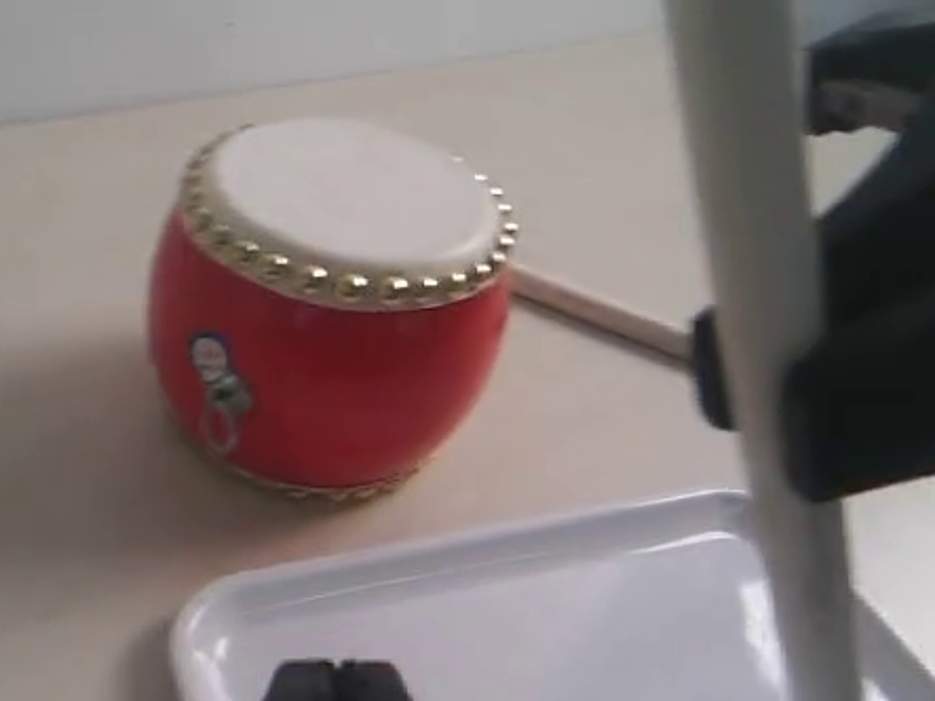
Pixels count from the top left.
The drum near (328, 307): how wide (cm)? about 12.8 cm
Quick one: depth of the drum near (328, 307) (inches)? about 13.3 in
